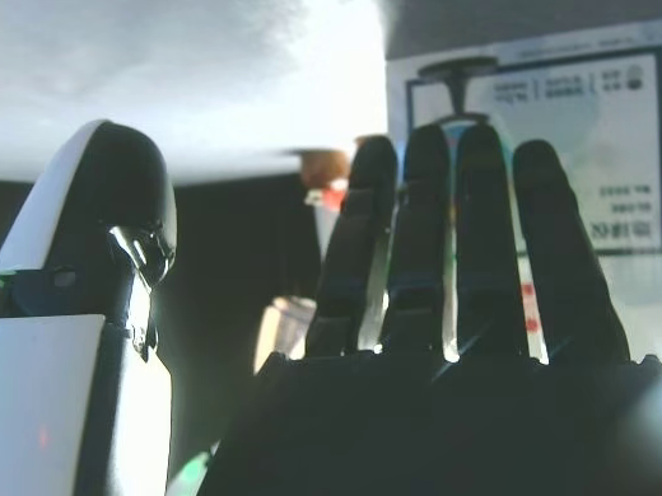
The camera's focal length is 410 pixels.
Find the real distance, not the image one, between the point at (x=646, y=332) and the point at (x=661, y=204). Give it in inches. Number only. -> 2.1
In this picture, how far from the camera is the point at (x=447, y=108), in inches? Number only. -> 7.2
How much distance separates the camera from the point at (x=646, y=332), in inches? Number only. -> 6.3
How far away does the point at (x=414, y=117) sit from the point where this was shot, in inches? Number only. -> 7.4
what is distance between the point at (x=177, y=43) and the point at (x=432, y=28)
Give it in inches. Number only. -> 4.2
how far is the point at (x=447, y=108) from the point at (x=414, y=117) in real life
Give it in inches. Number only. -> 0.6
